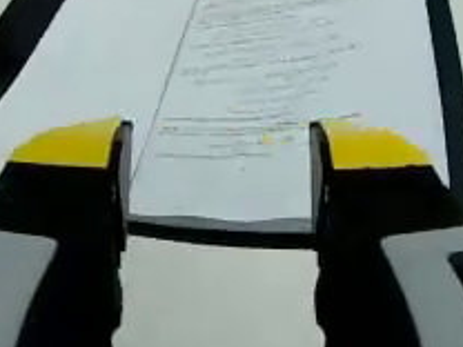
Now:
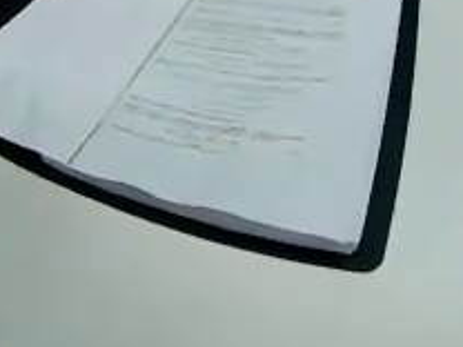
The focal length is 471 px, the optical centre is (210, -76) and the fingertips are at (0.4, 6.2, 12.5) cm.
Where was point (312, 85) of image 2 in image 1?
[349, 53]
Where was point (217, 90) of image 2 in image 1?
[251, 86]
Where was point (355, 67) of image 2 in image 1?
[388, 21]
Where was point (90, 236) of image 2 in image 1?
[167, 279]
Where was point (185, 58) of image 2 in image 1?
[209, 62]
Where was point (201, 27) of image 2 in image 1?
[216, 24]
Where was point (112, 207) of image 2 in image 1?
[179, 242]
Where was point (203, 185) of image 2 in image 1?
[267, 194]
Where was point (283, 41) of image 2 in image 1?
[305, 14]
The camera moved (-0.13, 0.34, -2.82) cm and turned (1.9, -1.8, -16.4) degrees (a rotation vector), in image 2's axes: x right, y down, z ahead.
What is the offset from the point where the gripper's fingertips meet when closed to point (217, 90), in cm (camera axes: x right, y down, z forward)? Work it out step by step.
Same point in image 1: (251, 86)
Lens distortion: small
Corrected for the turn = (251, 86) rotated by (-1.9, 1.8, 16.4) degrees = (216, 111)
Shift in y = 111 − 90 = 21 px
Pixels from centre = 111 − (-76) = 187 px
Depth = (focal length × move down − pixels from centre × move ahead) ÷ shift = (471 × 0.34 − 187 × (-2.82)) ÷ 21 = (160.14 − (-527.34)) ÷ 21 = 687.48 ÷ 21 = 32.7 cm
Right of the camera ≈ 0.5 cm
Down from the camera ≈ 12.0 cm
Offset = (right, down, depth) − fingertips = (0.5, 12.0, 32.7) − (0.4, 6.2, 12.5) = (0.1, 5.8, 20.2) cm
Between the fingers? no
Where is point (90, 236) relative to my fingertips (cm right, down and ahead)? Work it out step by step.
Same point in image 1: (167, 279)
Lens distortion: too large to triangulate
Estimated depth ≈ 22.7 cm
Right of the camera ≈ -7.1 cm
Down from the camera ≈ 18.5 cm
Offset = (right, down, depth) − fingertips = (-7.1, 18.5, 22.7) − (0.4, 6.2, 12.5) = (-7.5, 12.3, 10.2) cm
Between the fingers? no
